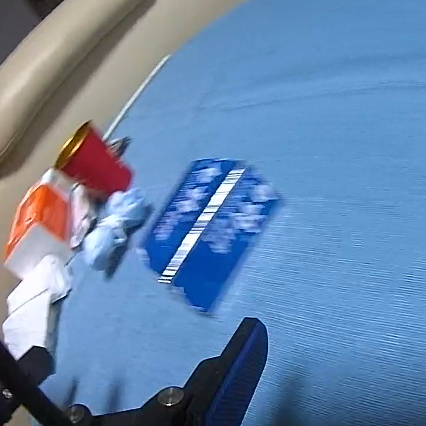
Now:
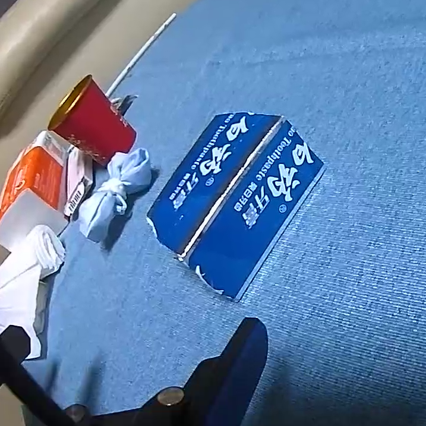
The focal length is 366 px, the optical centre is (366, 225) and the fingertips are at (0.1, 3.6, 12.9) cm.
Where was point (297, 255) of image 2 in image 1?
[260, 277]
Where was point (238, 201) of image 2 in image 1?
[209, 234]
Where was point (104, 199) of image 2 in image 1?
[106, 232]
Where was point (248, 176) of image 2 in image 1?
[218, 212]
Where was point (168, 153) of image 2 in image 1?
[160, 192]
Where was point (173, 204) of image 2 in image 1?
[156, 237]
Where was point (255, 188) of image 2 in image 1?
[224, 223]
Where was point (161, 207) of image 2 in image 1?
[151, 239]
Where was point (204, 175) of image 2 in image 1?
[182, 212]
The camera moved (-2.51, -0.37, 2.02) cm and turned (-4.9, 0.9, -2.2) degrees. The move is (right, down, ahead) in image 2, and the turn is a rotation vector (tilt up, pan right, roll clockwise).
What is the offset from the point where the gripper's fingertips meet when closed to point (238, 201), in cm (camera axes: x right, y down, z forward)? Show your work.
Match in image 1: (209, 234)
Lens distortion: too large to triangulate
Depth ≈ 17.0 cm
Right of the camera ≈ -6.2 cm
Down from the camera ≈ -1.1 cm
From the fingertips = (right, down, depth) - fingertips = (-6.2, -1.1, 17.0) - (0.1, 3.6, 12.9) = (-6.3, -4.7, 4.1) cm
Between the fingers? no
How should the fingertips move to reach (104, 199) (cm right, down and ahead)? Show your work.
Match in image 1: (106, 232)
Lens distortion: too large to triangulate
Depth ≈ 22.4 cm
Right of the camera ≈ -19.7 cm
Down from the camera ≈ -1.9 cm
From the fingertips = (right, down, depth) - fingertips = (-19.7, -1.9, 22.4) - (0.1, 3.6, 12.9) = (-19.8, -5.5, 9.5) cm
Between the fingers? no
